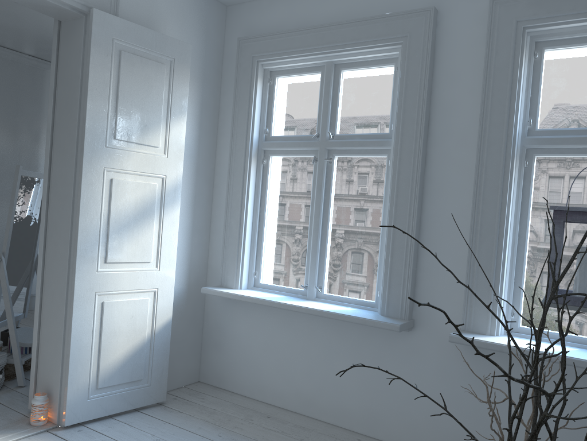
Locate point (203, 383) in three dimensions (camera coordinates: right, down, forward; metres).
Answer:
(-0.68, 1.15, 3.80)

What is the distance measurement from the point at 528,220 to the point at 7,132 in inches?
206

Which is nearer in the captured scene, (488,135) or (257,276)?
(488,135)

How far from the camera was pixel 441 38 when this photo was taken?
2.90 m

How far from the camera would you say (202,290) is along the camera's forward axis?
354cm

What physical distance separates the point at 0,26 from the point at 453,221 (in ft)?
14.4

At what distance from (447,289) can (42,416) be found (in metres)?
2.38

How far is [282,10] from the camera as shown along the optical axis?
3504mm

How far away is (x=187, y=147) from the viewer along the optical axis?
3.55 m

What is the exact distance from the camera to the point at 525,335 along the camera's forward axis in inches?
105

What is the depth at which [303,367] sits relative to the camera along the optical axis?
3.35 meters

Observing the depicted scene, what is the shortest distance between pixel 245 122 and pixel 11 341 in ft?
7.14

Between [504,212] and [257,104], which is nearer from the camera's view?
[504,212]

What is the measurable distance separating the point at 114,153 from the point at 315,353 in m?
1.75

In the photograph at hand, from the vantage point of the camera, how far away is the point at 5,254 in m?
3.44

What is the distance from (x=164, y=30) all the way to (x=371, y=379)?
101 inches

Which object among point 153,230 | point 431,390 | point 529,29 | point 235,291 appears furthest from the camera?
point 235,291

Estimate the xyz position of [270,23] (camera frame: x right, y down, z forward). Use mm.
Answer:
(-159, -1444, 3559)

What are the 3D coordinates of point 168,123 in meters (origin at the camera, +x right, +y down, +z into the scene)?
(-0.79, -0.67, 3.20)

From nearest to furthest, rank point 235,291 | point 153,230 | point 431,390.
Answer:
point 431,390
point 153,230
point 235,291

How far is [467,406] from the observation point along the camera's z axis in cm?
278

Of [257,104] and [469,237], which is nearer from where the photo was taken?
[469,237]

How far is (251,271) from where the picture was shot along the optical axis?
363cm
